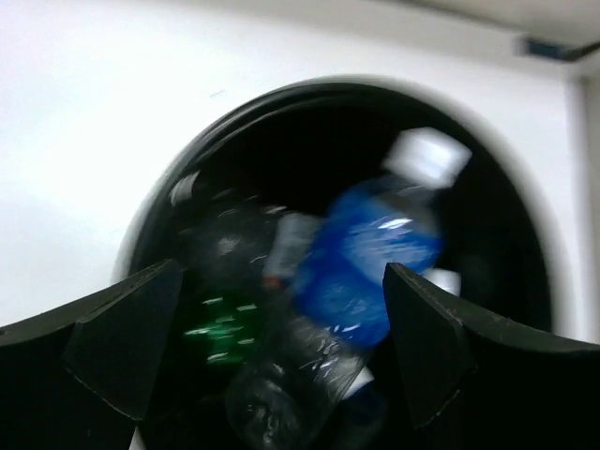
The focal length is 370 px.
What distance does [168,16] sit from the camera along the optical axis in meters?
0.42

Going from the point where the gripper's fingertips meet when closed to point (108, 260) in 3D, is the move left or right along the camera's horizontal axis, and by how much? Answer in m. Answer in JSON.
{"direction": "left", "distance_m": 0.189}

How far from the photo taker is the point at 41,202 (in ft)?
1.22

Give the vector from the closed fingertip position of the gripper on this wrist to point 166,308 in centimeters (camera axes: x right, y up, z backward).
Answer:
(-4.2, -1.3, 1.3)

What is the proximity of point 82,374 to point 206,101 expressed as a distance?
15.41 inches

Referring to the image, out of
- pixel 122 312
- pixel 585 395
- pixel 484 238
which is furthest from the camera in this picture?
pixel 484 238

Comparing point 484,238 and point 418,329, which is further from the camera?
point 484,238

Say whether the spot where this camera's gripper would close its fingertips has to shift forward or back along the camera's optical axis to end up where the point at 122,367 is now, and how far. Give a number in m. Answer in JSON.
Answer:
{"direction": "back", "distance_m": 0.048}

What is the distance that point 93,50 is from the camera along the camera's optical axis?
39.4 centimetres

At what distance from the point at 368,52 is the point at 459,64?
0.15 metres

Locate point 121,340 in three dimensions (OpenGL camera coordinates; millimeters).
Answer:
(-48, -31, -101)

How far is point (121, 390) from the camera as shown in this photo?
0.332 feet

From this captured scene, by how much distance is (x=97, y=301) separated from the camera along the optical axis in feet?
0.32

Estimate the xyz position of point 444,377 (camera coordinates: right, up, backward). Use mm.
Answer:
(37, -37, -90)

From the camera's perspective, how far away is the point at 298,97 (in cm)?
18.8

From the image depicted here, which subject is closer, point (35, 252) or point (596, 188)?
point (35, 252)

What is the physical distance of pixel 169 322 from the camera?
0.14 metres

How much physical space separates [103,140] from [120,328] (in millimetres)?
352

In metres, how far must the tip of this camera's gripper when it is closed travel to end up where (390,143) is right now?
0.12

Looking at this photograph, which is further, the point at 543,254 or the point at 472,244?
the point at 472,244

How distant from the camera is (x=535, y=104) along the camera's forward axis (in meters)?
0.57

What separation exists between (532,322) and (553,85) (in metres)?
0.53

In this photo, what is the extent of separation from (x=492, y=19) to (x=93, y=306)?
2.177 feet

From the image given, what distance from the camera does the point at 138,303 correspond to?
0.365 ft

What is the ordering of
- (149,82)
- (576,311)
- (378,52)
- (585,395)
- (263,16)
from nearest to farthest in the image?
(585,395)
(149,82)
(263,16)
(378,52)
(576,311)

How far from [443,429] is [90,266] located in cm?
38.1

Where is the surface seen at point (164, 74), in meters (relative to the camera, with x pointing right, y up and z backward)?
(-0.146, 0.175, -0.415)
